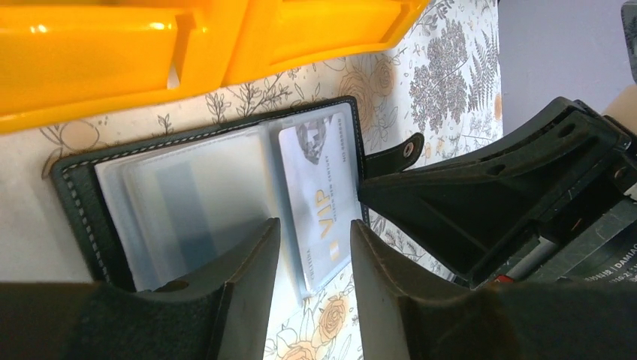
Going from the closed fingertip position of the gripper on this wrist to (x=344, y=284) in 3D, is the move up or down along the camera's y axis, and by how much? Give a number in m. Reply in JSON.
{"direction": "down", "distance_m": 0.049}

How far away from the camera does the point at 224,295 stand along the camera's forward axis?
2.64 inches

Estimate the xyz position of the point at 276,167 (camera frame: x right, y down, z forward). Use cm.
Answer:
(-2.1, -0.8, 15.8)

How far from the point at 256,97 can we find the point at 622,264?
7.33 inches

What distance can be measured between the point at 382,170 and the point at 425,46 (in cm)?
14.0

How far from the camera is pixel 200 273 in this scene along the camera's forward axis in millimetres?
84

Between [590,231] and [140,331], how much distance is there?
0.169 metres

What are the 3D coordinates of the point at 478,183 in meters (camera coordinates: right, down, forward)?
(0.081, 0.000, 0.163)

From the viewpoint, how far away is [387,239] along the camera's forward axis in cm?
25.7

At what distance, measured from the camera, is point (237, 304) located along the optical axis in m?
0.072

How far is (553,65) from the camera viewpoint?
1.614 ft

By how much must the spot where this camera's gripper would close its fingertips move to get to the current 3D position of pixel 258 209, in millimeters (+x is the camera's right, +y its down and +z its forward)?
(-27, -6, 3)

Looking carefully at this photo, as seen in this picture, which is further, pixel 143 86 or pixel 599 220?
pixel 599 220

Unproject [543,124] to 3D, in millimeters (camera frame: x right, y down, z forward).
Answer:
(113, -30, 161)

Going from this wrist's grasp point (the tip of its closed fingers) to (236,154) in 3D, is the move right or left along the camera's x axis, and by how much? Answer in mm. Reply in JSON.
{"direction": "left", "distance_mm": 35}

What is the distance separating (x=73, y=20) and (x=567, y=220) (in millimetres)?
193

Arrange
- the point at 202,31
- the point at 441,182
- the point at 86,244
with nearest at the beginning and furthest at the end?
the point at 202,31 < the point at 86,244 < the point at 441,182

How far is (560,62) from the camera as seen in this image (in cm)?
48.6

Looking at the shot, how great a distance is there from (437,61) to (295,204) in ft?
0.747

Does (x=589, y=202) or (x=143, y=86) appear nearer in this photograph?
(x=143, y=86)

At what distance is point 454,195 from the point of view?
0.578ft

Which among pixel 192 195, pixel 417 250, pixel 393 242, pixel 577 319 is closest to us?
pixel 577 319

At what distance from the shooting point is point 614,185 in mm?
131

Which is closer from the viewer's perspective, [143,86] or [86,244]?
[143,86]

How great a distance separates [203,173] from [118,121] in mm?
35

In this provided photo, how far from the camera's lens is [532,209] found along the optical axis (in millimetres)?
152

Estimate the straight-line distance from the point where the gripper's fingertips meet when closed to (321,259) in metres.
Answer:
0.039
